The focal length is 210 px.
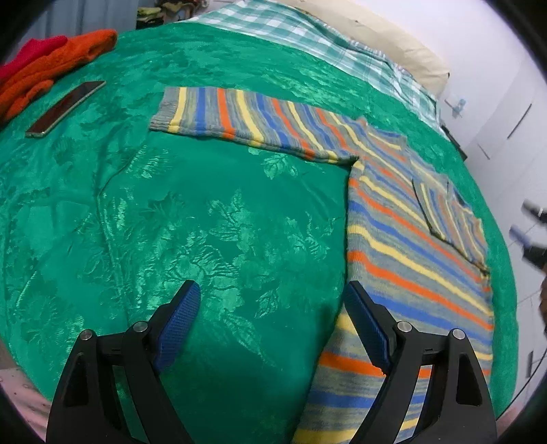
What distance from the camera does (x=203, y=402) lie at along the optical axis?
0.082 m

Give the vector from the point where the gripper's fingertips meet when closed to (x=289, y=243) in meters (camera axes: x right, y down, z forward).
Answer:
(0.013, -0.023, 0.021)

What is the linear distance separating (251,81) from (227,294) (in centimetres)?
33.4

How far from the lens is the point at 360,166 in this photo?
0.224m

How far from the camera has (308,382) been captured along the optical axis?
0.339 ft

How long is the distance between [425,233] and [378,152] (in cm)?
13.7

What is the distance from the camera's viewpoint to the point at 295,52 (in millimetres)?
641

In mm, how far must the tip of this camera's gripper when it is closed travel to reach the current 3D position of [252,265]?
16

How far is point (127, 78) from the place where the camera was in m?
0.227

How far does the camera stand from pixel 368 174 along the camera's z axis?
0.729ft

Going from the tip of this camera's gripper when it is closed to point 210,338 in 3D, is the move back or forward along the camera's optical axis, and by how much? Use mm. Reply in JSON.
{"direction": "back", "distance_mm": 27}

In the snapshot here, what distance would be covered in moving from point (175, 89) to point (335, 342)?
1.066ft

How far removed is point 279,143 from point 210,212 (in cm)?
10.8

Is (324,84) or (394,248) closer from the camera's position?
(394,248)

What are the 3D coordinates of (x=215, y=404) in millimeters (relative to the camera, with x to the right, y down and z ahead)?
(-30, 98, 83)

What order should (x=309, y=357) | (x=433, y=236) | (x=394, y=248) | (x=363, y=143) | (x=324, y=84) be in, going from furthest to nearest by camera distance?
1. (x=324, y=84)
2. (x=363, y=143)
3. (x=433, y=236)
4. (x=394, y=248)
5. (x=309, y=357)

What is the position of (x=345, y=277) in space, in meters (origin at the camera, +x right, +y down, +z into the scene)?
(0.056, 0.039, 0.150)

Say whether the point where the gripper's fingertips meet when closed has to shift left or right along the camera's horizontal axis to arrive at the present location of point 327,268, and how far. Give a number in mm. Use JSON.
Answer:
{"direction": "right", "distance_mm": 42}

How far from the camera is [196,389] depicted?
8.5 cm

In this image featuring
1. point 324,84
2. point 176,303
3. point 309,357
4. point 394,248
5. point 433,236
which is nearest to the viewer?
point 176,303

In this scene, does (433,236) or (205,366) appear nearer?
(205,366)

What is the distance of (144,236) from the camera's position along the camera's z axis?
0.123m

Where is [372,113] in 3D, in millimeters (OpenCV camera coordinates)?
(240, -267, 405)

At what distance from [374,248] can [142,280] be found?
0.180 meters

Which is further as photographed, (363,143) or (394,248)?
(363,143)

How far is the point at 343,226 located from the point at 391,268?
60 mm

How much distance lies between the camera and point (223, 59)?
1.147 feet
